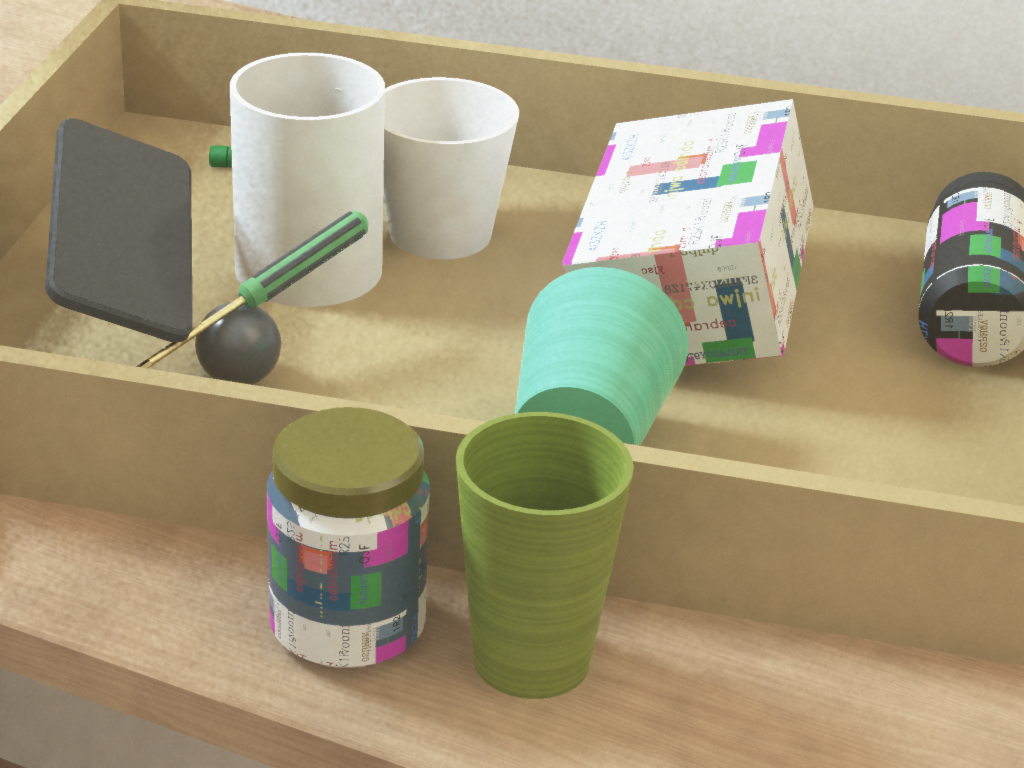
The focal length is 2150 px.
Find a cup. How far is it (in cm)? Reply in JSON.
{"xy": [539, 553], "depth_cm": 84.7}
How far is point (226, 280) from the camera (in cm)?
116.9
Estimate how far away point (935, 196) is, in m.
1.25
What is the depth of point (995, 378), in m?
1.12
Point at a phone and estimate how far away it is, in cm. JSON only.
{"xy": [121, 232], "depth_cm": 106.8}
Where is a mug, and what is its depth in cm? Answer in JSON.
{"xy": [307, 168], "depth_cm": 110.4}
